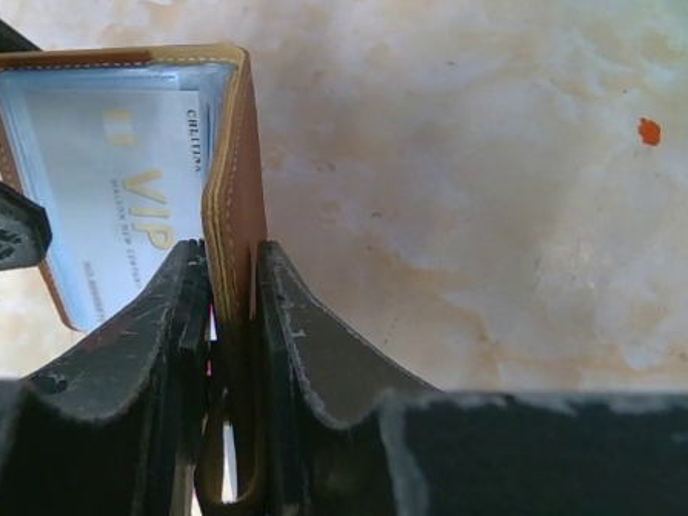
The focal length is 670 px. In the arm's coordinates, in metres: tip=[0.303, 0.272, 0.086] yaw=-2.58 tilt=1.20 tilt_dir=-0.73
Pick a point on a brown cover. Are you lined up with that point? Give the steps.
Brown cover: pixel (233, 213)
Where the gripper would land, going straight down: (367, 274)
Error right in the image ≈ 0.016 m (measured in the arm's xy plane; from this camera angle, the point appears left of the landing spot)
Error up in the image ≈ 0.004 m
Image right, in the arm's axes = (cos(yaw), sin(yaw)) = (cos(-2.58), sin(-2.58)) = (-0.846, -0.533)
Image up, in the arm's axes = (-sin(yaw), cos(yaw)) = (0.533, -0.846)
Move = error right × image right + error up × image up = 0.016 × (-0.846, -0.533) + 0.004 × (0.533, -0.846) = (-0.011, -0.012) m
Goal = tip + move = (0.303, 0.272) + (-0.011, -0.012) = (0.292, 0.260) m
Length of the move = √((-0.011)² + (-0.012)²) = 0.016 m
Lined up (within 0.02 m)? 0.016 < 0.02, so yes
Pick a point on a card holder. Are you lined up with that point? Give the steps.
Card holder: pixel (79, 108)
Where the gripper would land, going straight down: (367, 274)
Error right in the image ≈ -0.045 m
Error up in the image ≈ 0.040 m
Image right, in the arm's axes = (cos(yaw), sin(yaw)) = (cos(-2.58), sin(-2.58)) = (-0.846, -0.533)
Image up, in the arm's axes = (-sin(yaw), cos(yaw)) = (0.533, -0.846)
Move = error right × image right + error up × image up = -0.045 × (-0.846, -0.533) + 0.040 × (0.533, -0.846) = (0.059, -0.010) m
Goal = tip + move = (0.303, 0.272) + (0.059, -0.010) = (0.362, 0.262) m
Length of the move = √(0.059² + (-0.010)²) = 0.060 m
Lined up (within 0.02 m)? 0.060 ≥ 0.02, so no
